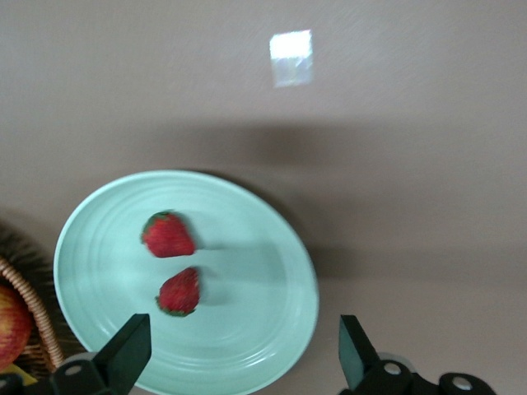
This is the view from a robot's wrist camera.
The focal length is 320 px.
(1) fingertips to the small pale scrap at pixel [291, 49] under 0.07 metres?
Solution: nope
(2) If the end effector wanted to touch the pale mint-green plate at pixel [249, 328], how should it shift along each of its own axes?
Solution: 0.003 metres to the left, 0.049 metres down, 0.088 metres forward
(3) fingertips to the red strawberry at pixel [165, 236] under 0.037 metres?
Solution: nope
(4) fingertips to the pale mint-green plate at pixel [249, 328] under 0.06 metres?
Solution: nope
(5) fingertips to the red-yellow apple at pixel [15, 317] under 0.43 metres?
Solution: yep
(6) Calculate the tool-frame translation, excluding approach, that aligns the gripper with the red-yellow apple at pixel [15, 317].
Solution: 0.176 metres to the left, 0.030 metres down
